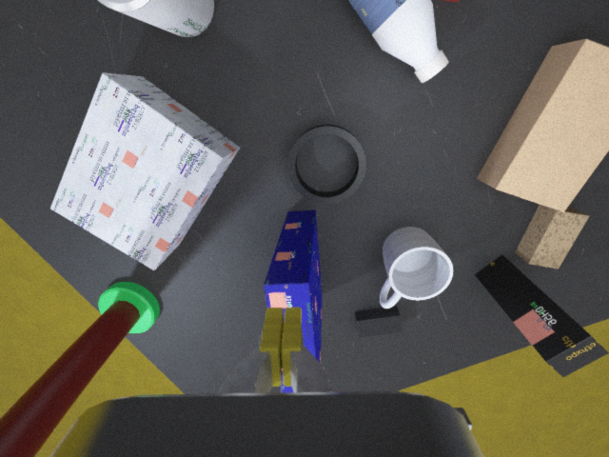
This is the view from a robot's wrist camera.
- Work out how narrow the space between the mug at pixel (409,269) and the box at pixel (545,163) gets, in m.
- 0.09 m
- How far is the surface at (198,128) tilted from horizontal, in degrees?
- 90 deg
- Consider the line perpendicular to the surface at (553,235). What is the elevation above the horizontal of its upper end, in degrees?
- 90 deg
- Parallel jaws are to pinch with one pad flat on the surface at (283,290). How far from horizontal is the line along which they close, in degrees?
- 90 deg
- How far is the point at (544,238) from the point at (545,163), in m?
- 0.10 m
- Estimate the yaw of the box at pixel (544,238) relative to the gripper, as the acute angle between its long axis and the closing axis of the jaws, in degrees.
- 80 deg
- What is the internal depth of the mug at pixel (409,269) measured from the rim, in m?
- 0.06 m
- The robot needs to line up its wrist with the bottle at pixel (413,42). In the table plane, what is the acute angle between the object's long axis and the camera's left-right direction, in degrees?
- 49 deg
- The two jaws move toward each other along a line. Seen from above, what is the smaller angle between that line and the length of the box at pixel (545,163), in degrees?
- 72 deg
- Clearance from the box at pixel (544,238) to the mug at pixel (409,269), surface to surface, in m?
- 0.11 m
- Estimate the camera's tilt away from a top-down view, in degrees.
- 24 deg
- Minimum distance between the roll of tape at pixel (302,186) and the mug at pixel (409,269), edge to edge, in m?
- 0.08 m
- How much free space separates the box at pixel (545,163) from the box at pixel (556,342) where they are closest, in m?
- 0.08 m
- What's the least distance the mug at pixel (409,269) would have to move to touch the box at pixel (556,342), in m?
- 0.07 m
